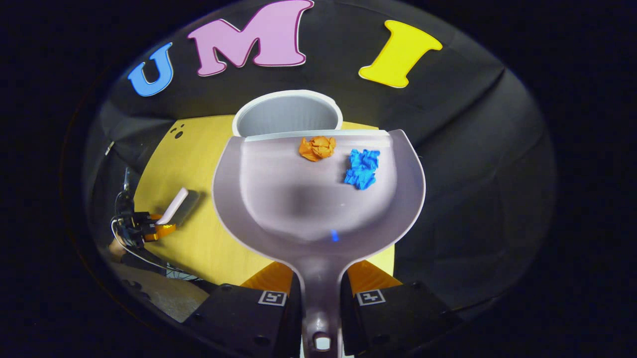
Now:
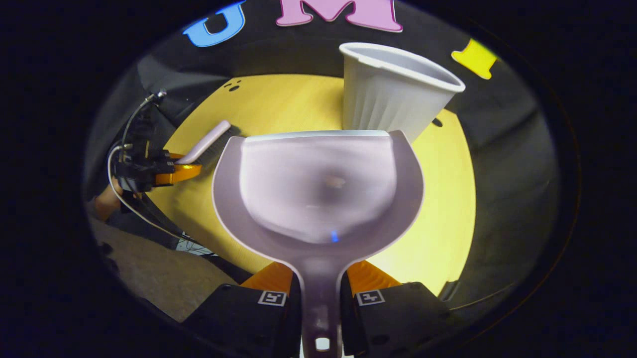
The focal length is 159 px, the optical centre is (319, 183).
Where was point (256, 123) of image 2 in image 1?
[200, 173]
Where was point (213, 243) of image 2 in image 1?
[195, 270]
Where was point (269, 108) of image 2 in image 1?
[208, 157]
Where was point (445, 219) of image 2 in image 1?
hidden
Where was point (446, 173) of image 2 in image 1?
hidden
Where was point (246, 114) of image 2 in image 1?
[193, 164]
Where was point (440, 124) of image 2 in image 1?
hidden
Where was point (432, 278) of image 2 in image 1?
hidden
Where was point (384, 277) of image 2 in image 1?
on the gripper
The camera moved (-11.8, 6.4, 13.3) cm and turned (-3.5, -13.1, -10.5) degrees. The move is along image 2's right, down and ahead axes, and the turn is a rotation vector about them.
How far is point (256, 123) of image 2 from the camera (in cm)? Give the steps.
Match in image 1: (200, 173)
Lens distortion: too large to triangulate
Depth by eye ~ 42.1 cm
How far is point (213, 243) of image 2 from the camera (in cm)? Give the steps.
Match in image 1: (195, 270)
Lens distortion: too large to triangulate
Depth by eye ~ 28.6 cm
